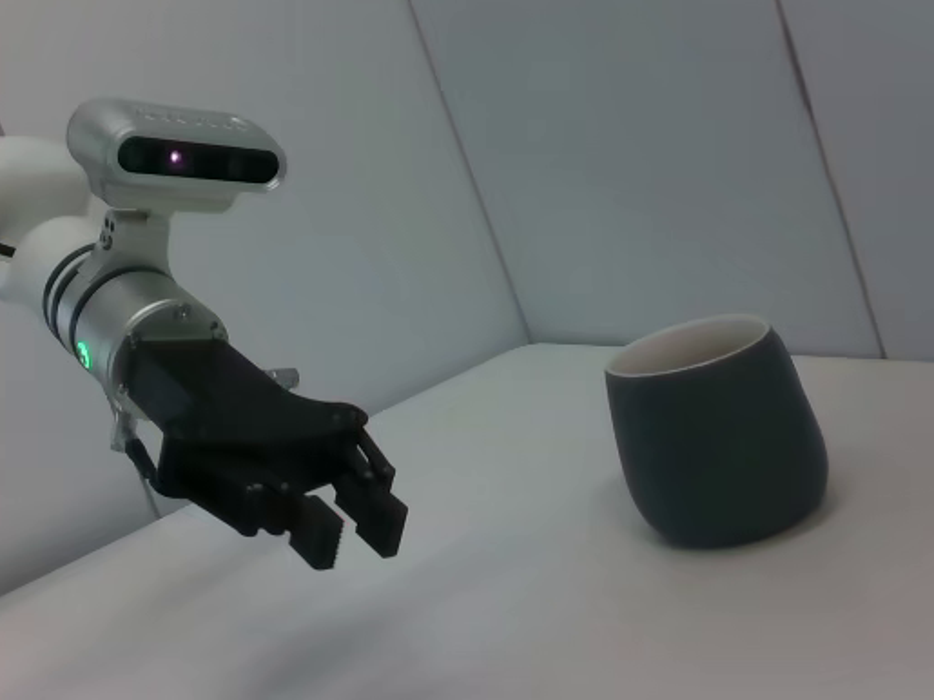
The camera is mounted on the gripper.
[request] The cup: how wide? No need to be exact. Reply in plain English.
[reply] For the cup, the width is 4 inches.
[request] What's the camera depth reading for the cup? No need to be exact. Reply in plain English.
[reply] Seen from the camera, the cup lies at a depth of 20 inches.
